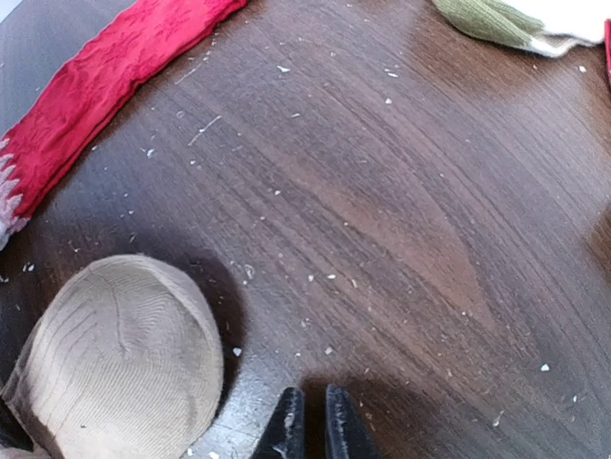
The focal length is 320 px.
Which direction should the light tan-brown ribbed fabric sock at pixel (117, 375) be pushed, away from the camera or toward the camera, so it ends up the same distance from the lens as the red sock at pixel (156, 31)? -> Away from the camera.
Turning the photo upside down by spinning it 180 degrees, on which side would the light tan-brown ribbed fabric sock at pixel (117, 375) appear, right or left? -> Right.
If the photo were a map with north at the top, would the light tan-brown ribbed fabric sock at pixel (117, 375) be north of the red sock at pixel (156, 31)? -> No.
